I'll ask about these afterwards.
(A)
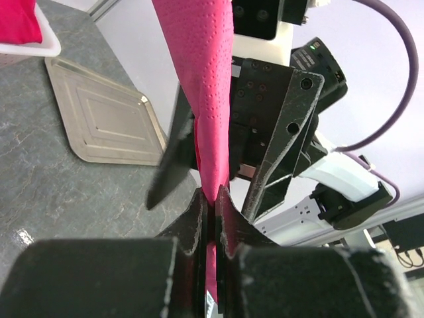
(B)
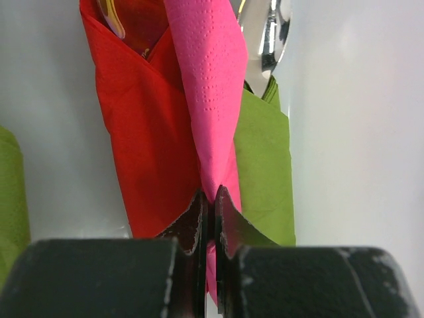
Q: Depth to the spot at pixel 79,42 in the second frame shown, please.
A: 0.121 meters.
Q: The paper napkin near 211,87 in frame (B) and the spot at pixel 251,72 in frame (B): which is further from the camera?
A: The spot at pixel 251,72 in frame (B).
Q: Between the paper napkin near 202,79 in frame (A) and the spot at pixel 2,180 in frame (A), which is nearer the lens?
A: The paper napkin near 202,79 in frame (A).
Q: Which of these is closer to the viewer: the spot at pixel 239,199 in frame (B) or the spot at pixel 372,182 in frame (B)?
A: The spot at pixel 239,199 in frame (B).
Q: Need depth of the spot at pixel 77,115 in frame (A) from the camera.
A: 0.539 meters.
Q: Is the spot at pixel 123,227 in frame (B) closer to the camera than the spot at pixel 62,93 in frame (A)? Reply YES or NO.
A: YES.
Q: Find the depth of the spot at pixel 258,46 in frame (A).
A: 0.208 meters.
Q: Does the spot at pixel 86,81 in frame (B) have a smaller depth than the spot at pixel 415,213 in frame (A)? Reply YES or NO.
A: YES.
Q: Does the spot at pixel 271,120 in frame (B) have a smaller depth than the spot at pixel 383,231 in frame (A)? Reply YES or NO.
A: YES.
